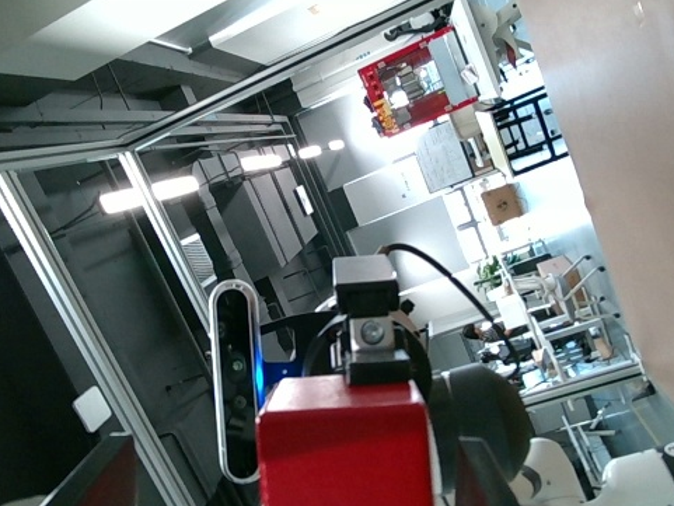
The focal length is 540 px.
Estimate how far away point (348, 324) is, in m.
0.22
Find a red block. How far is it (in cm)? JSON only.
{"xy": [344, 450], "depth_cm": 16.6}
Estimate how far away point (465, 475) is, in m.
0.14
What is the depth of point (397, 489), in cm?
16.5
